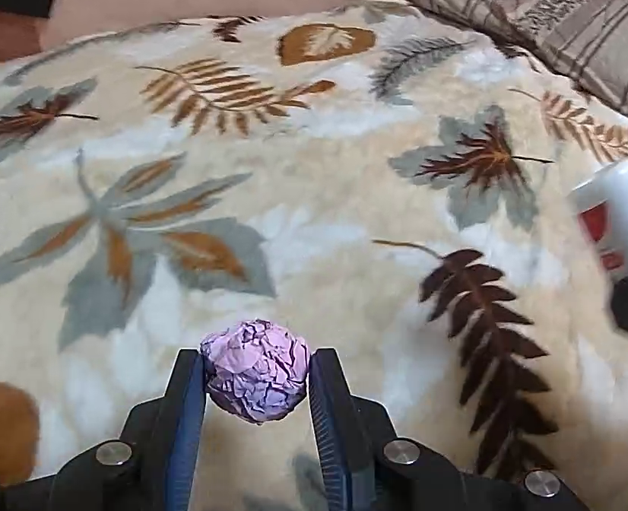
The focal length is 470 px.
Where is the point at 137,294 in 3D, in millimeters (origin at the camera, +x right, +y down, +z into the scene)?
(-83, 19, 211)

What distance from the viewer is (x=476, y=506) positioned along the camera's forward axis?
6.7cm

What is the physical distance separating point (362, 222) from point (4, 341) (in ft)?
0.663

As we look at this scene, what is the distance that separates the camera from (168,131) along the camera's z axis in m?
0.318

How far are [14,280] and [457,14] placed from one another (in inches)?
26.00

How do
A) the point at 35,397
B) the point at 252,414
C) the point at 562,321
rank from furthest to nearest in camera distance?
the point at 562,321
the point at 35,397
the point at 252,414

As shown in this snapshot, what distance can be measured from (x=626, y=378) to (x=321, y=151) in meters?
0.244

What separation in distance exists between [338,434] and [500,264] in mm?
205

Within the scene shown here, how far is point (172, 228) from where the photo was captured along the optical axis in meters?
0.248

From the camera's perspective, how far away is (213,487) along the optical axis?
14.8 centimetres

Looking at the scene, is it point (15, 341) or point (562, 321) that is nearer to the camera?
point (15, 341)

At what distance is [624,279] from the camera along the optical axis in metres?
0.134

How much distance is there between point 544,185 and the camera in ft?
1.074

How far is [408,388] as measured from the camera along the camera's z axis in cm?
19.1

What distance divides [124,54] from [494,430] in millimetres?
464

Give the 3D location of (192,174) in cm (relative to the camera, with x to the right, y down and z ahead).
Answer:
(-7.6, -5.1, 28.5)

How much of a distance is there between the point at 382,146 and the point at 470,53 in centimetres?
26.5

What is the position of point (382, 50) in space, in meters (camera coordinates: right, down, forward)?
(0.083, -0.231, 0.493)

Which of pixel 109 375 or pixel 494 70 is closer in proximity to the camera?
pixel 109 375

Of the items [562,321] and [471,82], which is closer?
[562,321]

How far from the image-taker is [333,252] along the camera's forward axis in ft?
0.822

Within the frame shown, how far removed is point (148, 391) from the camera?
0.174 m

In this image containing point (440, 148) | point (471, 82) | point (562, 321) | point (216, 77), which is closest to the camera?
point (562, 321)
